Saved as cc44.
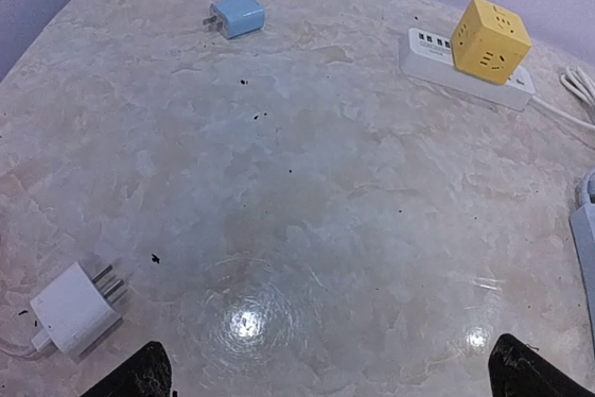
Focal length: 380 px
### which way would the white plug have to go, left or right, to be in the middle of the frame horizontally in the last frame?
Right.

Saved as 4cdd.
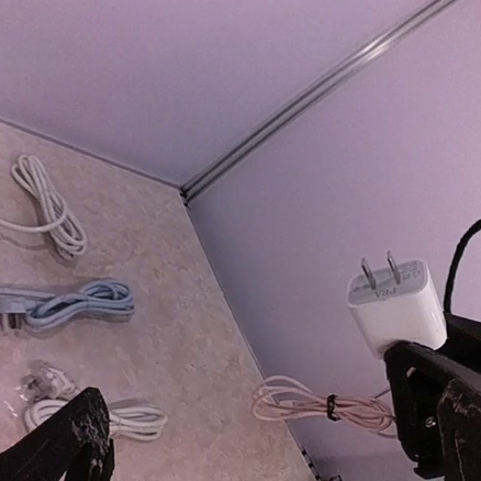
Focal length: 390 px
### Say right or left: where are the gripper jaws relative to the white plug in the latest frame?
Left.

